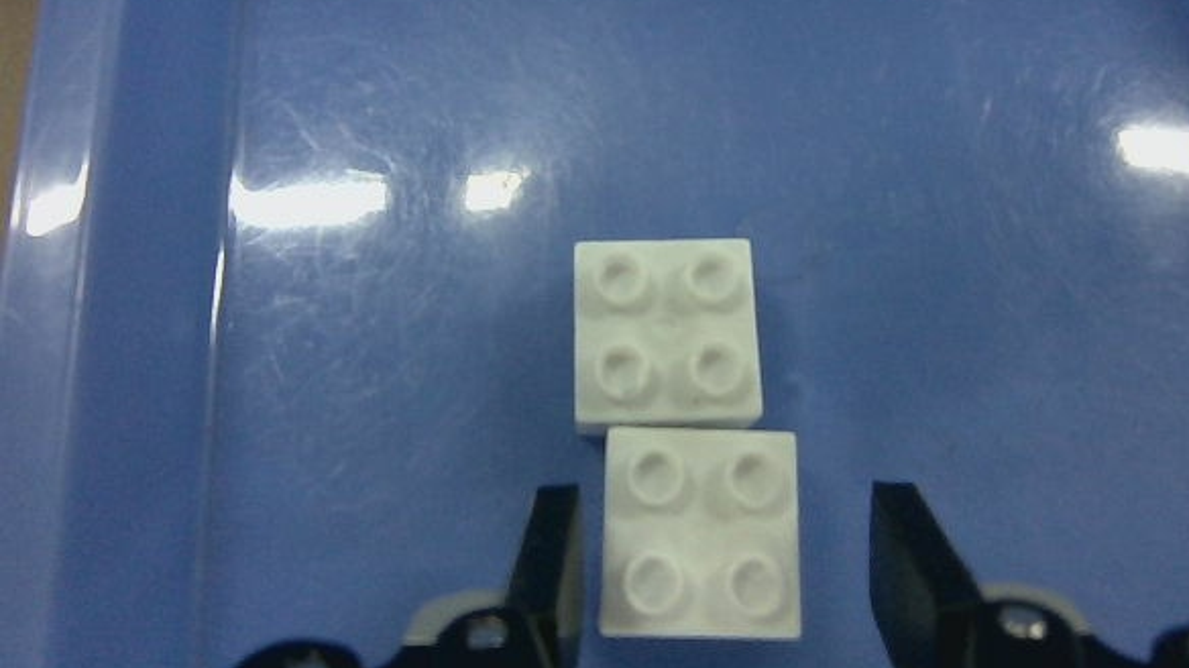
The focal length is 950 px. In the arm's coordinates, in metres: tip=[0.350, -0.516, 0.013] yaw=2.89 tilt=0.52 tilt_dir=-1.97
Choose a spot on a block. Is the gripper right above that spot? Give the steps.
Block: at (699, 534)
Going straight down, the gripper lands at: (725, 538)
Offset right in the picture: about -0.005 m
Offset up in the picture: about 0.000 m
Picture right, in the arm's axes = (cos(yaw), sin(yaw)) = (cos(2.89), sin(2.89)) = (-0.969, 0.249)
Picture up, in the arm's axes = (-sin(yaw), cos(yaw)) = (-0.249, -0.969)
Move = offset right * picture right + offset up * picture up = -0.005 * (-0.969, 0.249) + 0.000 * (-0.249, -0.969) = (0.005, -0.001) m
Goal = tip + move = (0.350, -0.516) + (0.005, -0.001) = (0.355, -0.517) m
Length of the move = sqrt(0.005^2 + (-0.001)^2) = 0.005 m
Lined up (within 0.02 m)? 0.005 < 0.02, so yes
